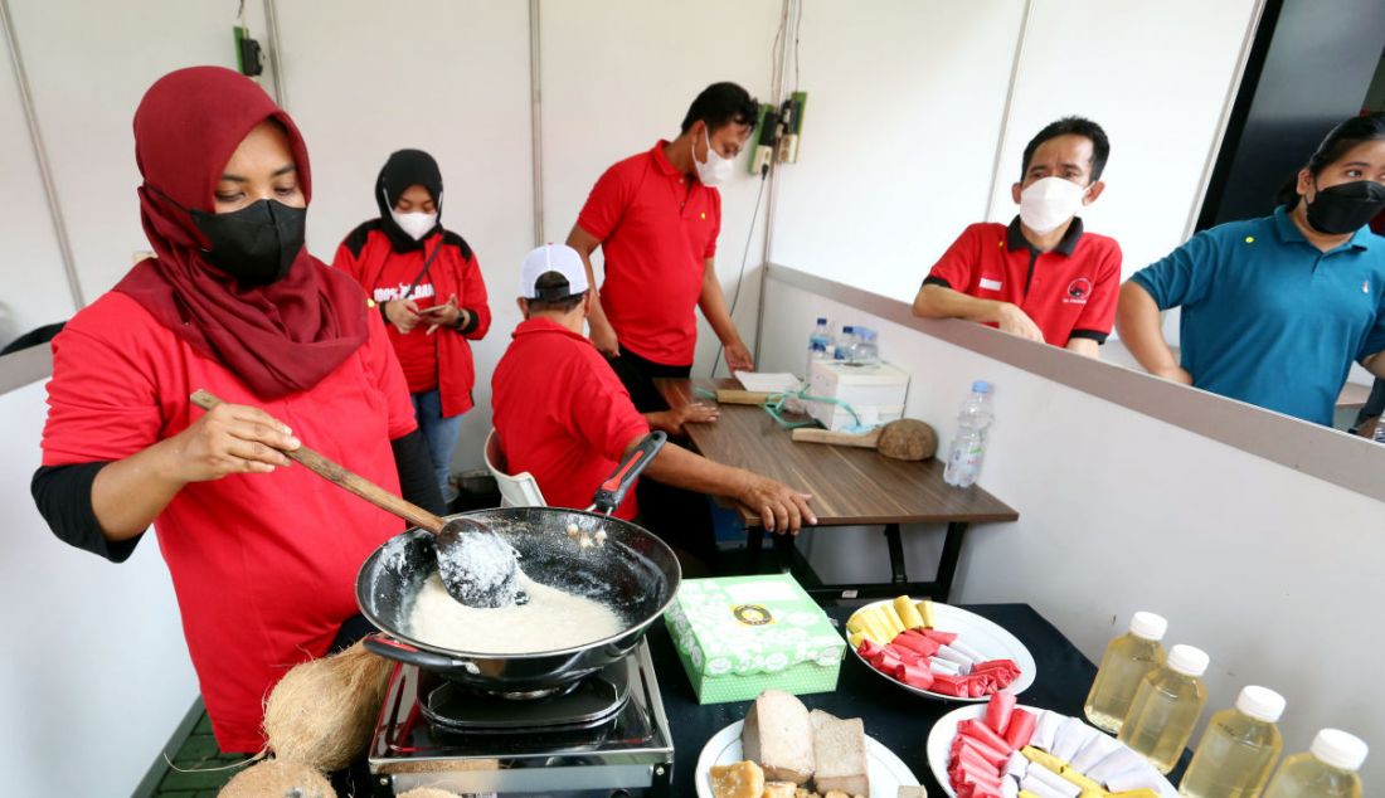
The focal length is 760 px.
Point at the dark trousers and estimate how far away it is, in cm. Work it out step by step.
Location: (659, 496)
Edge pixels: (633, 353), (691, 554)
Size in pixels = sqrt((691 - 633)^2 + (554 - 353)^2) = 209 px
True size ≈ 52.8 cm
Depth = focal length * true size / size in pixels = 760 * 52.8 / 209 = 192.0 cm
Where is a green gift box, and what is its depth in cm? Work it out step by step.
Location: (752, 637)
Edge pixels: (664, 621), (842, 655)
Size in pixels = sqrt((842 - 664)^2 + (655 - 621)^2) = 181 px
True size ≈ 21.9 cm
Depth = focal length * true size / size in pixels = 760 * 21.9 / 181 = 92.0 cm
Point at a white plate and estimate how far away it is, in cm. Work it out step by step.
Location: (977, 641)
Edge pixels: (847, 643), (1034, 657)
Size in pixels = sqrt((1034 - 847)^2 + (657 - 643)^2) = 188 px
True size ≈ 25.7 cm
Depth = focal length * true size / size in pixels = 760 * 25.7 / 188 = 103.9 cm
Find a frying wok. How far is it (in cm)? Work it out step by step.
Location: (548, 563)
Edge pixels: (368, 637), (672, 551)
Size in pixels = sqrt((672 - 368)^2 + (637 - 551)^2) = 316 px
True size ≈ 33.9 cm
Depth = focal length * true size / size in pixels = 760 * 33.9 / 316 = 81.5 cm
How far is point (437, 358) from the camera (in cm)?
214.7
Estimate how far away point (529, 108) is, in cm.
256.1
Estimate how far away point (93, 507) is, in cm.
78.6
